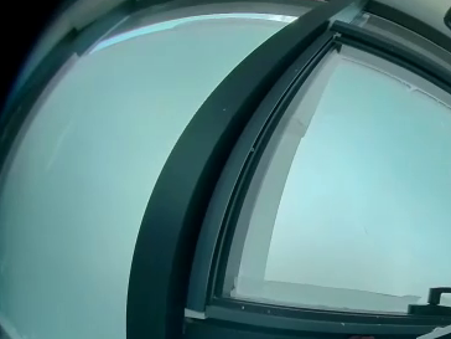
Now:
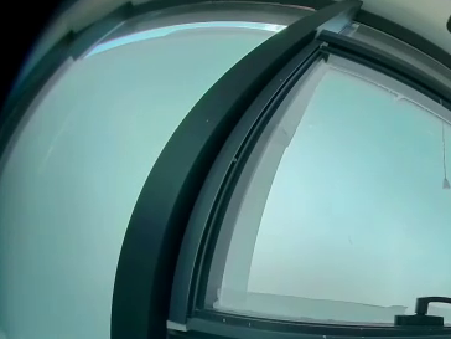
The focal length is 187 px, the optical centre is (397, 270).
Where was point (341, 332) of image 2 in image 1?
[358, 319]
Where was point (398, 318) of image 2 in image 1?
[411, 307]
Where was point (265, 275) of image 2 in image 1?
[282, 263]
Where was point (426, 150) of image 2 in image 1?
[439, 143]
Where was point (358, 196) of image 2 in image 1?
[373, 187]
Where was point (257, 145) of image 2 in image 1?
[273, 135]
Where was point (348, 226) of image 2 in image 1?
[364, 217]
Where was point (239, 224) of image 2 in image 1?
[256, 213]
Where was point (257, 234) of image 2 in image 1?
[274, 223]
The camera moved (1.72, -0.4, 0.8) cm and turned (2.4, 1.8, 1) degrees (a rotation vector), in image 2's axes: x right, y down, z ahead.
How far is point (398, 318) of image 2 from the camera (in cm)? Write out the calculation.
Same point in image 1: (411, 307)
Lens distortion: small
Corrected for the turn = (411, 307) rotated by (-2.4, -1.8, -1) degrees = (406, 315)
Shift in x = 406 - 398 = 8 px, too small to triangulate
Depth ~ 36.1 cm
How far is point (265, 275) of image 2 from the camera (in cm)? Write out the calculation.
Same point in image 1: (282, 263)
Lens distortion: too large to triangulate
Depth ~ 29.1 cm
